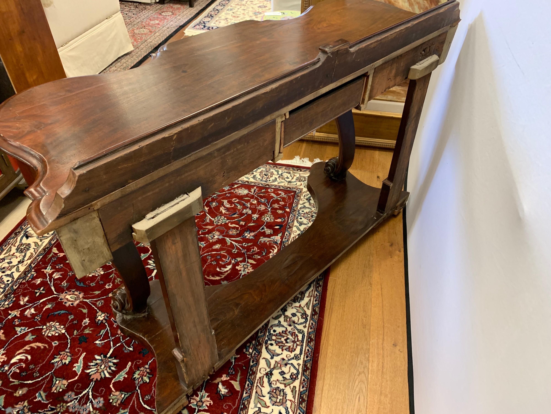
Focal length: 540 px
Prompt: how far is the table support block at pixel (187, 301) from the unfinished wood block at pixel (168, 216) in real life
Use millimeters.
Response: about 354 millimeters

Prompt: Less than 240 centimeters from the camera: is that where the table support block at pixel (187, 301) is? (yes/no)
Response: yes

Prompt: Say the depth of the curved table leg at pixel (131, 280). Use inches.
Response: about 76.8 inches

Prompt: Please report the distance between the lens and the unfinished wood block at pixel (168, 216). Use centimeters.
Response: about 143.0 centimeters

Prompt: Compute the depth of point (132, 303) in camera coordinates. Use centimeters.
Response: about 202.2 centimeters

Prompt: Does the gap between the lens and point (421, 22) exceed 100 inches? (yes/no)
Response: no

